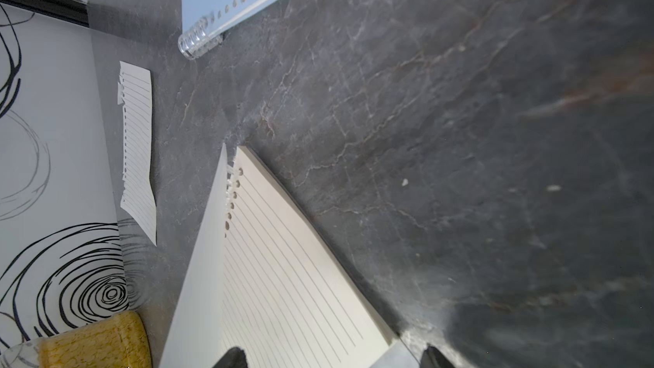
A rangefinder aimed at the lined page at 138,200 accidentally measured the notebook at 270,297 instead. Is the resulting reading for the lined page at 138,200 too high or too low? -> too low
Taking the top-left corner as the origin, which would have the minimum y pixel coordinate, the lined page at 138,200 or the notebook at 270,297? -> the lined page
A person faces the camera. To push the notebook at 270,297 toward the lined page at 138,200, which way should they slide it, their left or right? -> right
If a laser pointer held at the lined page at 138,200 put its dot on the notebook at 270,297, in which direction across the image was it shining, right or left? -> right
